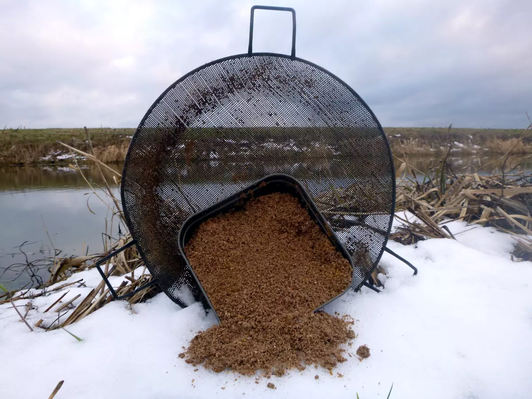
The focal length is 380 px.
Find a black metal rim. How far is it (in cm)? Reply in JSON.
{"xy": [258, 55], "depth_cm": 45.4}
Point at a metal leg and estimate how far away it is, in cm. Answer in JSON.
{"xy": [107, 280], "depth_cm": 46.5}
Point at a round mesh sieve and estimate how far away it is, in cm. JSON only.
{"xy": [255, 146], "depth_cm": 47.6}
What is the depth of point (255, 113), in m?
0.472
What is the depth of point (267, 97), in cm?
46.9
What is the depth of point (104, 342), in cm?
41.4
